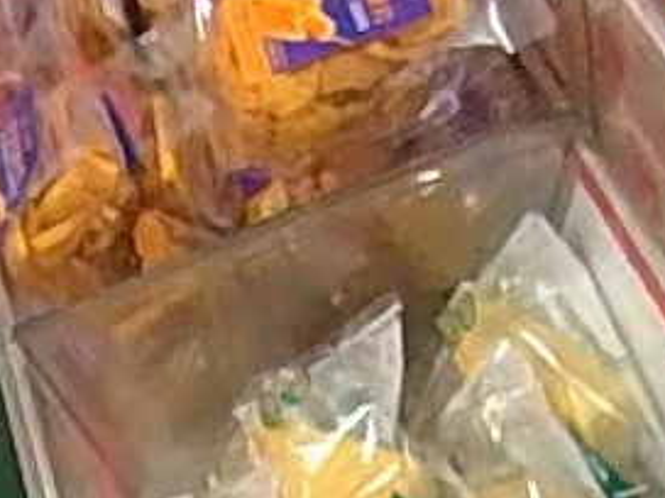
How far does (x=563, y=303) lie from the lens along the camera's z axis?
737mm

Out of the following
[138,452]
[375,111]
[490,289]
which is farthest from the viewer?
[138,452]

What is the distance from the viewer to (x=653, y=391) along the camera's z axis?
2.338 ft

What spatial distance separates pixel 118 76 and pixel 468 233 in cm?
19.5

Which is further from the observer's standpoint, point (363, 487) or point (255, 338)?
point (255, 338)

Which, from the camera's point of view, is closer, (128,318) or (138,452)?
(128,318)

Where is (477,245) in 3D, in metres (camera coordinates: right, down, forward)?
(0.074, -0.002, 0.784)

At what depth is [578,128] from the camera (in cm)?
72.1

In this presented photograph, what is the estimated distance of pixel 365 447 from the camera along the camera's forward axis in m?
0.712

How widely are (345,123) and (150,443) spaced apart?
24.8 centimetres

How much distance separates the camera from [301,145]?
0.698 metres

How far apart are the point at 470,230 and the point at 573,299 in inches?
2.88

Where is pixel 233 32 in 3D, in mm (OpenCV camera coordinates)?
(-46, -100, 705)

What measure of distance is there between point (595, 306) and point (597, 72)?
0.112 metres

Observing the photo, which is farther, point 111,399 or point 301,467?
point 111,399

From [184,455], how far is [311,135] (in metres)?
0.248

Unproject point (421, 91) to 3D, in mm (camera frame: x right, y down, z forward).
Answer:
(40, -71, 683)

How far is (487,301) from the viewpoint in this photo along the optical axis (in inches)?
29.89

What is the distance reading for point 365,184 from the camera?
2.313ft

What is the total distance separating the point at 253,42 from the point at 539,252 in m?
0.172

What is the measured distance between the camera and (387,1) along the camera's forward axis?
688 millimetres

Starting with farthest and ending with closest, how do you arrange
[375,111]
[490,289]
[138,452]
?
[138,452] > [490,289] > [375,111]

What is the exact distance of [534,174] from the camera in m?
0.746
